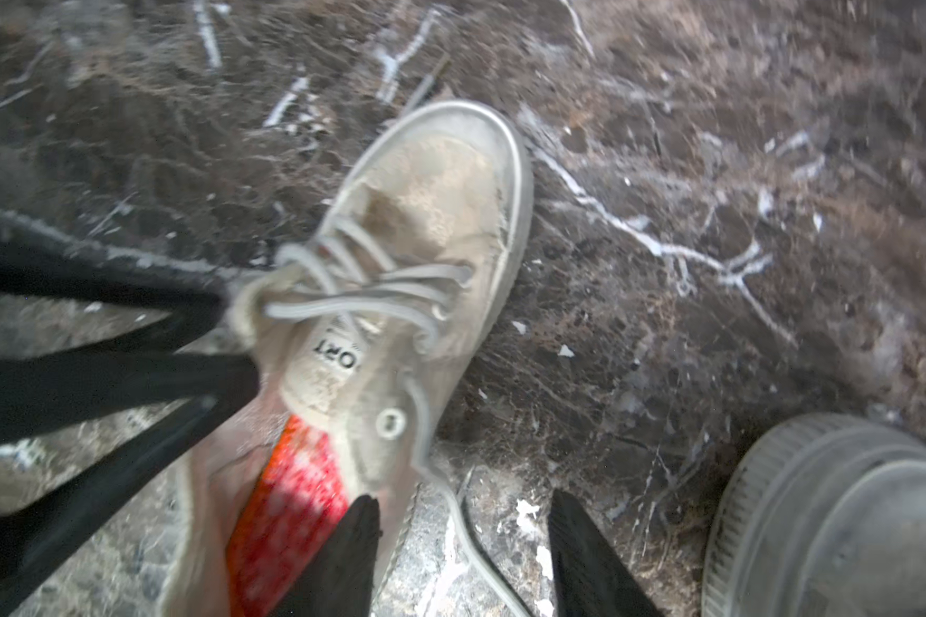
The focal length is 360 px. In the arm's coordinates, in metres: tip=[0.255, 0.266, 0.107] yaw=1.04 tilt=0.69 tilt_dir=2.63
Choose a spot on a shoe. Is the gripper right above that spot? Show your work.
Shoe: pixel (370, 319)
Where the gripper would land: (462, 455)
Offset right in the image ≈ -0.032 m
Offset up in the image ≈ 0.053 m
Image right, in the arm's axes = (cos(yaw), sin(yaw)) = (cos(1.04), sin(1.04)) = (0.506, 0.862)
Image up, in the arm's axes = (-sin(yaw), cos(yaw)) = (-0.862, 0.506)
Move = offset right * image right + offset up * image up = -0.032 * (0.506, 0.862) + 0.053 * (-0.862, 0.506) = (-0.062, -0.001) m
Goal = tip + move = (0.255, 0.266) + (-0.062, -0.001) = (0.193, 0.265) m
Length of the move = sqrt((-0.062)^2 + (-0.001)^2) = 0.062 m
Lined up (within 0.02 m)? 0.062 >= 0.02, so no
